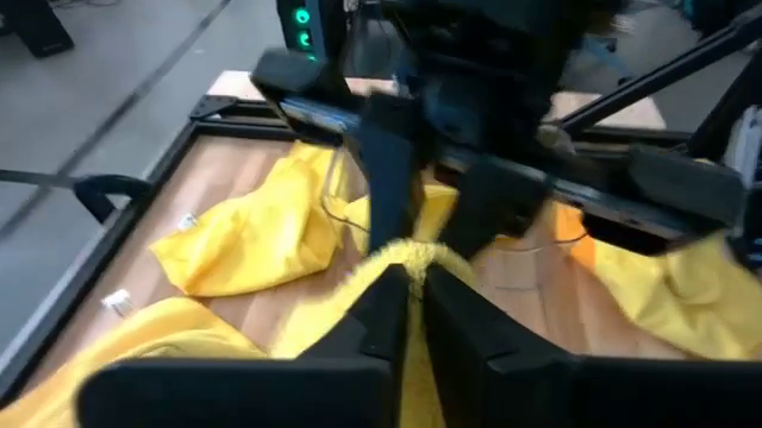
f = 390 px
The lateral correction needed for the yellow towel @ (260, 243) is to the left.
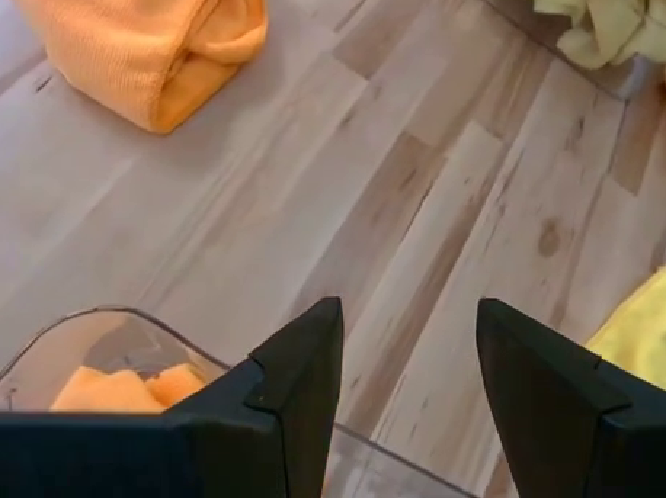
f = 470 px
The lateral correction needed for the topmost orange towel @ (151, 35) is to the left.
